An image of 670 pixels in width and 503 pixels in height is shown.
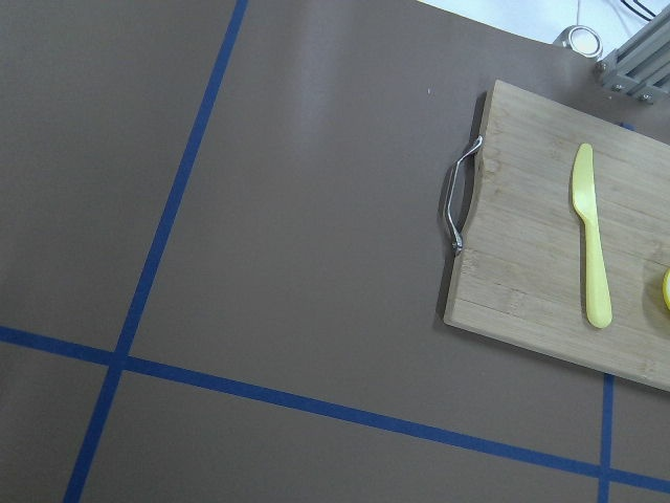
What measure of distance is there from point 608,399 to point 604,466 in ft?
0.18

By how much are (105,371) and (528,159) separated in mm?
394

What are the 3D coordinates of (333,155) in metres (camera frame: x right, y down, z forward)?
(-0.002, -0.086, 0.426)

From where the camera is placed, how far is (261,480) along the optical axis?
13.80 inches

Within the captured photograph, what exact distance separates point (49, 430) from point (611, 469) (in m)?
0.44

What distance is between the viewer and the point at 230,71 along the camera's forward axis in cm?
42.6

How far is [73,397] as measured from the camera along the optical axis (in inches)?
13.39

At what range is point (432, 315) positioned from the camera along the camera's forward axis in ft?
1.33

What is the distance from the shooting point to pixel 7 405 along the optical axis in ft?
1.09

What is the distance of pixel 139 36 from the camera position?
41.8 cm

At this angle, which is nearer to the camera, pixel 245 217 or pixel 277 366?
pixel 277 366

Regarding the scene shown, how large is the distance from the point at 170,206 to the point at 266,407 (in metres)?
0.17

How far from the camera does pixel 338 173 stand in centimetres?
42.2

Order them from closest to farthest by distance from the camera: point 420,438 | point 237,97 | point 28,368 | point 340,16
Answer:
point 28,368 → point 420,438 → point 237,97 → point 340,16

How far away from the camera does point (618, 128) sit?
0.48m

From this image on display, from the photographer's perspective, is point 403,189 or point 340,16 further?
point 340,16

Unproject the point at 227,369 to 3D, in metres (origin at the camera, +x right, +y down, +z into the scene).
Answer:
(-0.081, 0.086, 0.365)

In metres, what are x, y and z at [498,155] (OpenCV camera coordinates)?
(0.148, -0.090, 0.442)

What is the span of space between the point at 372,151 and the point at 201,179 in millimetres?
150

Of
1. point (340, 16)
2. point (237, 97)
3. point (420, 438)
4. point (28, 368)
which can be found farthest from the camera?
point (340, 16)

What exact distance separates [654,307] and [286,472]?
0.35 m

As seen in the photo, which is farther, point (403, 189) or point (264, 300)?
point (403, 189)

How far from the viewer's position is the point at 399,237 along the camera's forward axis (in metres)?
0.42
